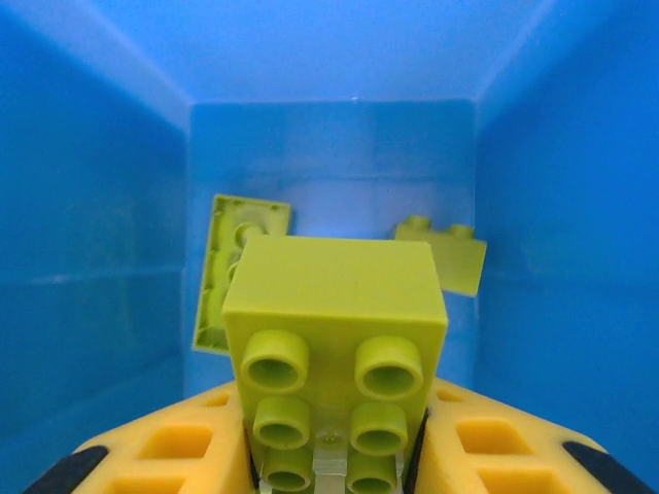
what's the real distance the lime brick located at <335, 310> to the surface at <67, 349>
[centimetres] Estimated: 9 centimetres.
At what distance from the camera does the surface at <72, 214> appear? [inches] 4 inches.
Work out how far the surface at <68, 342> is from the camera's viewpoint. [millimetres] 109 millimetres or so.
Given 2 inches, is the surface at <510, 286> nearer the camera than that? no
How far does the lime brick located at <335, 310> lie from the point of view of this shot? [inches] 2 inches, roughly.
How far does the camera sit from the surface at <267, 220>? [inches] About 6 inches from the camera.
